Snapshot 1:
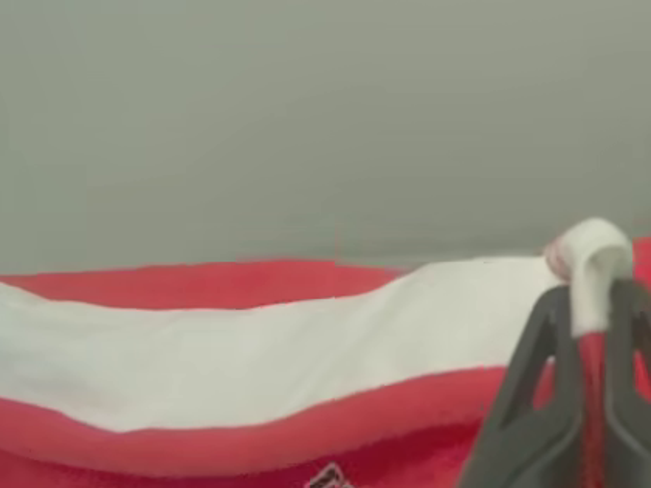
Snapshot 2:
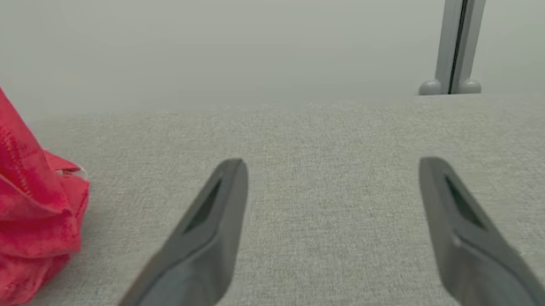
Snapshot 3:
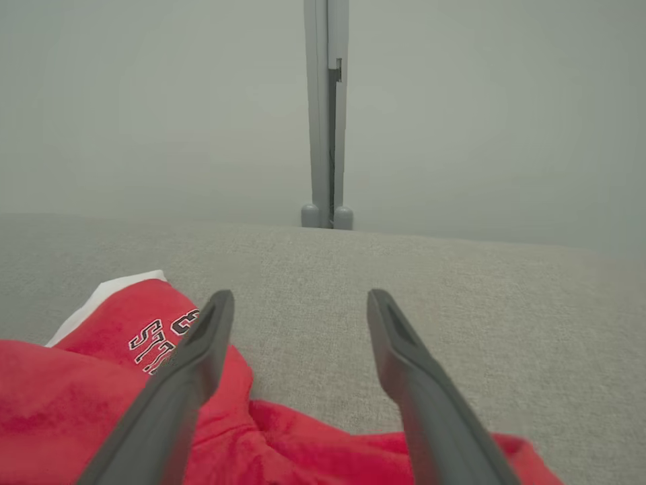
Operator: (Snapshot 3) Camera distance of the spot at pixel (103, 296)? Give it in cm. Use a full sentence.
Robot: The distance from the camera to the spot at pixel (103, 296) is 23.7cm.
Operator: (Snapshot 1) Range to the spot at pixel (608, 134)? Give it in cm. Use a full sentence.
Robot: By my estimate, the spot at pixel (608, 134) is 55.6cm from the camera.
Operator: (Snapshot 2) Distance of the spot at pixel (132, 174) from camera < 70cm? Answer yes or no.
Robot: yes
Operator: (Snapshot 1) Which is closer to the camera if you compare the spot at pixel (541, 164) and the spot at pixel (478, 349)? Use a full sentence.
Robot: Of the spot at pixel (541, 164) and the spot at pixel (478, 349), the camera is closer to the spot at pixel (478, 349).
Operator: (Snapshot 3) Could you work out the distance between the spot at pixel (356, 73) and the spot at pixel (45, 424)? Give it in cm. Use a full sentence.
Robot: The spot at pixel (356, 73) and the spot at pixel (45, 424) sit about 60.2cm from each other.
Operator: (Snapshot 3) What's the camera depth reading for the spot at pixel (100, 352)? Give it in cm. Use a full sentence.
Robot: The photo places the spot at pixel (100, 352) at a depth of 20.6cm.
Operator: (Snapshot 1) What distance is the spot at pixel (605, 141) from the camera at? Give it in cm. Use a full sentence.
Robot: By my estimate, the spot at pixel (605, 141) is 56.1cm from the camera.
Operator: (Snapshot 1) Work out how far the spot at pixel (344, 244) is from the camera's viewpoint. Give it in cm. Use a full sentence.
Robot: The z-distance from the camera to the spot at pixel (344, 244) is 78.4cm.
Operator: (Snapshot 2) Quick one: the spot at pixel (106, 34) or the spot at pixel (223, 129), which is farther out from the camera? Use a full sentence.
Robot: For the spot at pixel (223, 129) versus the spot at pixel (106, 34), the deeper object is the spot at pixel (106, 34).
